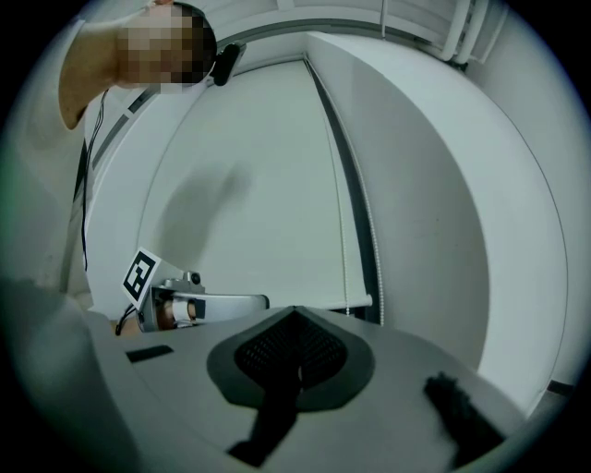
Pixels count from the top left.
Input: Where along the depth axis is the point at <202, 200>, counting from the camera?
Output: Roughly 35.2 cm from the viewpoint.
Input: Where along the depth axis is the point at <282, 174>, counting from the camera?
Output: Roughly 34.1 cm from the viewpoint.
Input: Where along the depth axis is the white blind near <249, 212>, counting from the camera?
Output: Roughly 32.6 cm from the viewpoint.
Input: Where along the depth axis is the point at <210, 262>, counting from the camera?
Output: Roughly 31.1 cm from the viewpoint.
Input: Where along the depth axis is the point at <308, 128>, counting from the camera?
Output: Roughly 37.2 cm from the viewpoint.
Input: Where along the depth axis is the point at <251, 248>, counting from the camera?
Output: Roughly 30.8 cm from the viewpoint.
